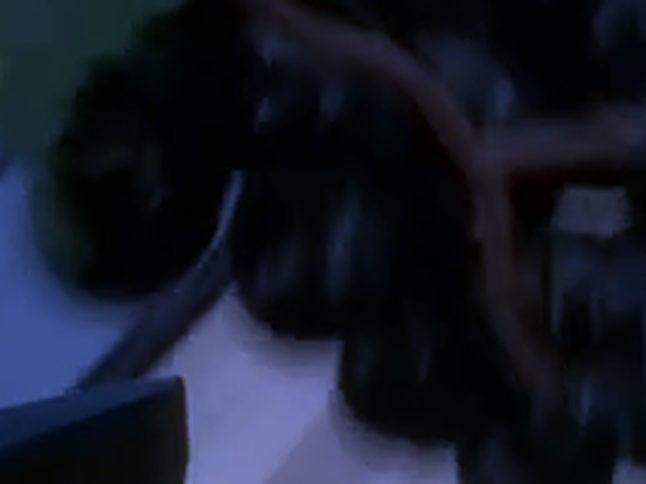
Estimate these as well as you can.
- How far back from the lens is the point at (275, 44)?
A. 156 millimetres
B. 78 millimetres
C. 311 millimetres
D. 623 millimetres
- A. 156 millimetres
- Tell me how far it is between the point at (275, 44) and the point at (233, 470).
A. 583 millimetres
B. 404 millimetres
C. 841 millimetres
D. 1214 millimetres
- B. 404 millimetres
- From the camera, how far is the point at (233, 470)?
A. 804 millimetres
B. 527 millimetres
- B. 527 millimetres
